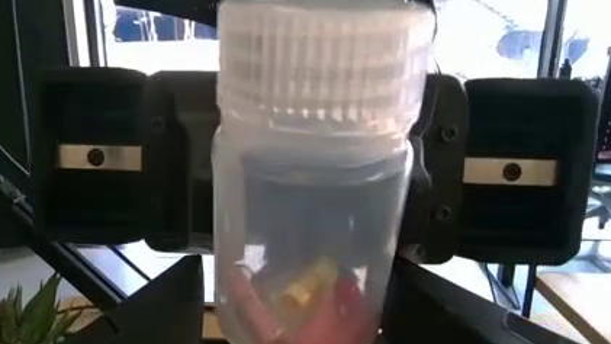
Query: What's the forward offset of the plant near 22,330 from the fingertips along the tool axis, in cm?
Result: 25.5 cm
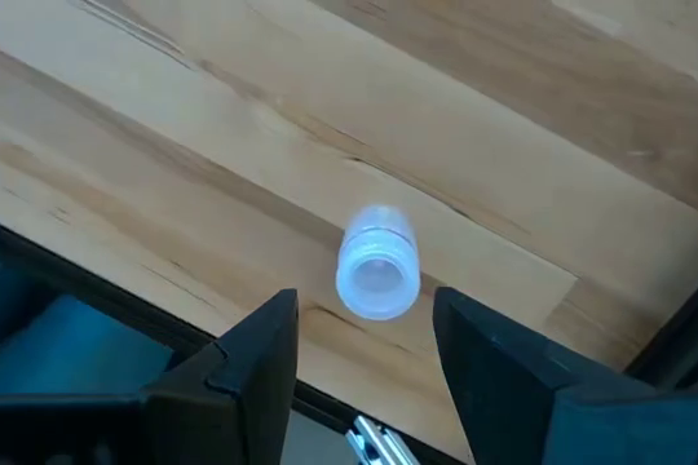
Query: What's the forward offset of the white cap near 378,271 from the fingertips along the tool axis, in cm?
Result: 5.2 cm
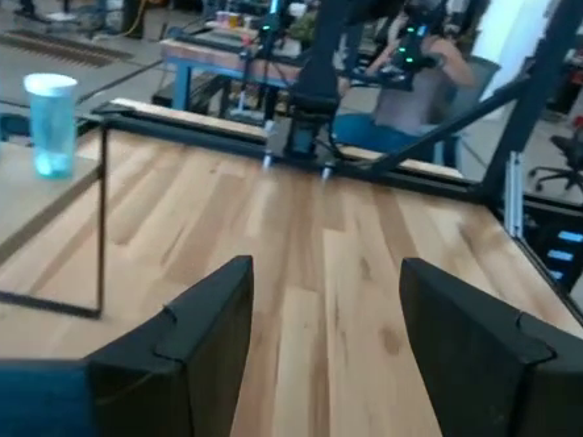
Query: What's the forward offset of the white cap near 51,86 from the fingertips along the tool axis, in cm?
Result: 16.2 cm
